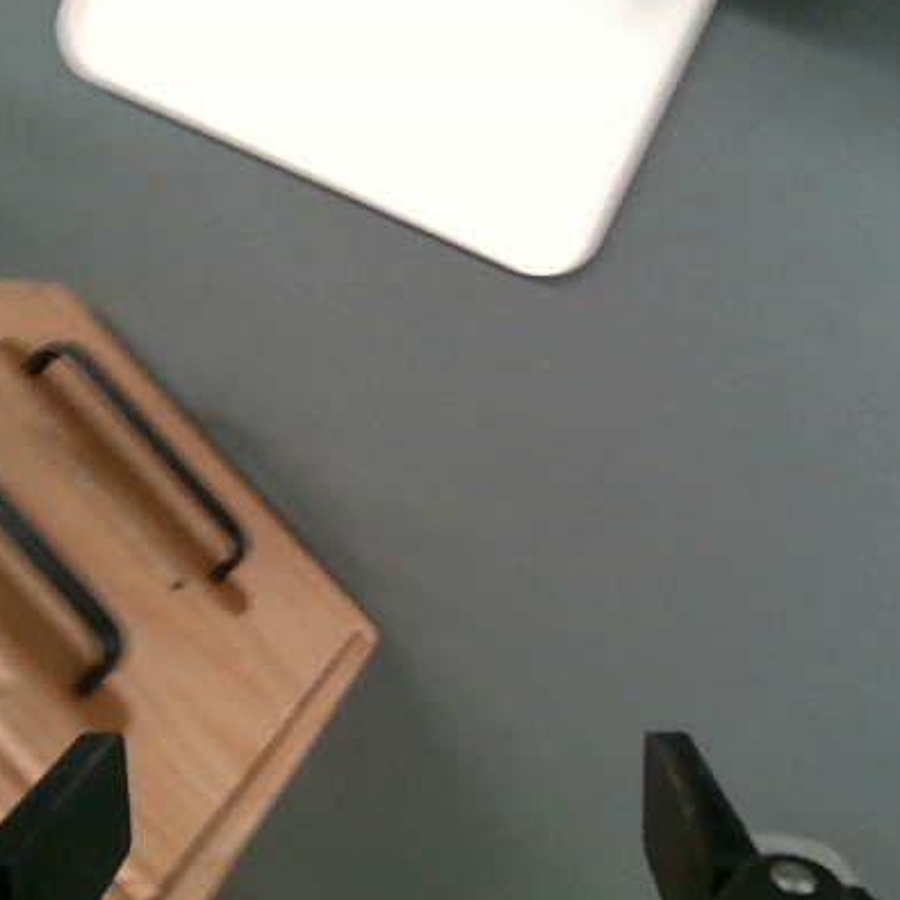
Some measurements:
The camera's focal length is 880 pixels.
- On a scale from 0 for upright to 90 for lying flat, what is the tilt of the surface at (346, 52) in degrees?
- 89°
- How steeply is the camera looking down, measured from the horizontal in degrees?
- 76°
